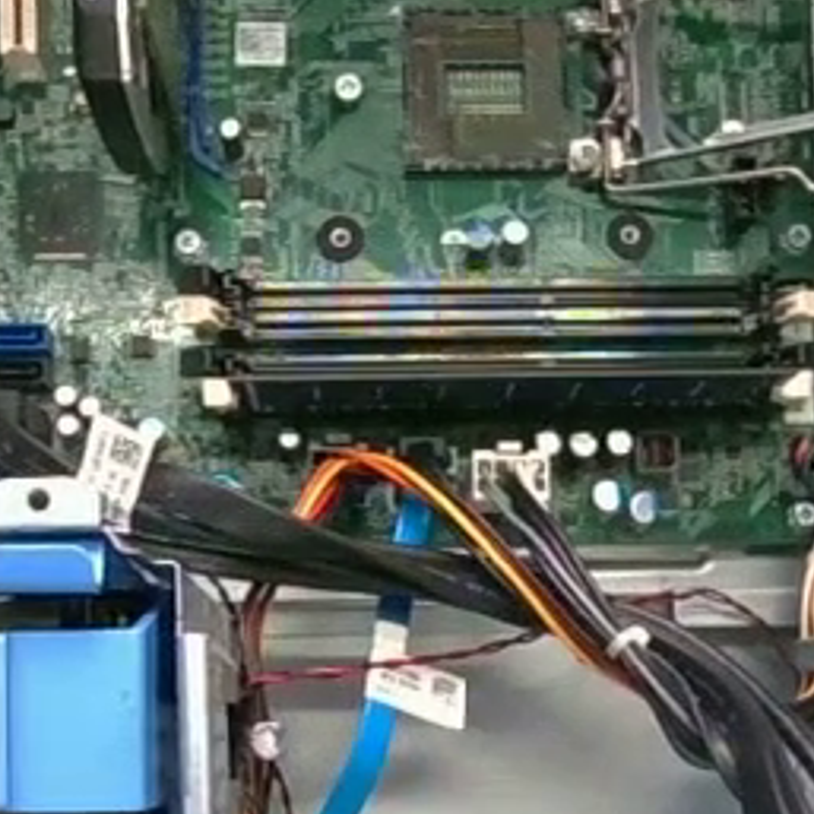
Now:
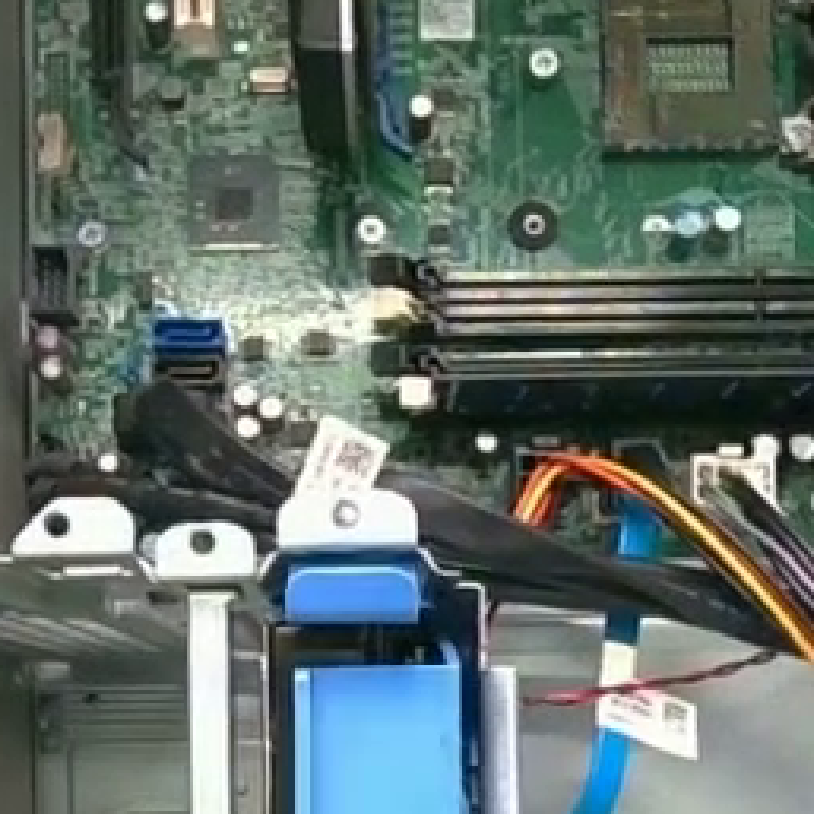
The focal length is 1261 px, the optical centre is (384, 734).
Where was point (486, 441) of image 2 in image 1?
[288, 438]
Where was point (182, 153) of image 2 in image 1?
[13, 170]
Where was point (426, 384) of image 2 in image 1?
[224, 385]
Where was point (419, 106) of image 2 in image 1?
[228, 127]
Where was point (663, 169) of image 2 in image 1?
[461, 186]
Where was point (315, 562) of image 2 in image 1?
[10, 540]
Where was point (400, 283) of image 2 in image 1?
[207, 292]
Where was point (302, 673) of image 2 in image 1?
[0, 636]
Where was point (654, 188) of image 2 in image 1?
[452, 204]
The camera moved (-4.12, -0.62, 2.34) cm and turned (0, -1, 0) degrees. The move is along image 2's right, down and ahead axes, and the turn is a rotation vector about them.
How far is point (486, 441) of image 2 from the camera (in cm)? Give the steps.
In image 1: (288, 438)
Lens distortion: small
Without the rotation = (288, 438) rotated by (0, 1, 0) degrees = (310, 438)
Disparity in x = 310 - 486 = -176 px
Pixels from centre = 310 - 384 = -74 px
Depth = (focal length · move right - pixels from centre · move ahead) / disparity = (1261 · (-4.12) - (-74) · 2.34) / (-176) = (-5195.32 - (-173.16)) / (-176) = -5022.16 / (-176) = 28.5 cm
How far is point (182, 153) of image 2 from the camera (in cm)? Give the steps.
In image 1: (13, 170)
Lens distortion: small
Without the rotation = (13, 170) rotated by (0, 1, 0) degrees = (37, 173)
Disparity in x = 37 - 182 = -145 px
Pixels from centre = 37 - 384 = -347 px
Depth = (focal length · move right - pixels from centre · move ahead) / disparity = (1261 · (-4.12) - (-347) · 2.34) / (-145) = (-5195.32 - (-811.98)) / (-145) = -4383.34 / (-145) = 30.2 cm
